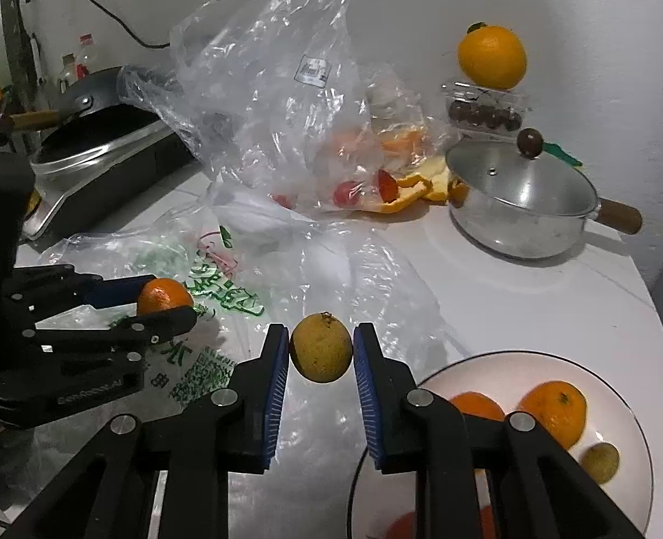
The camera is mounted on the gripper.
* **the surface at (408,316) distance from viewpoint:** 17.6 centimetres.
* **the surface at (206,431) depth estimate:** 6.7 centimetres.
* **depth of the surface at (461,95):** 40.5 centimetres.
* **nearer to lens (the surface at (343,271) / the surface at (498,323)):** The surface at (343,271).
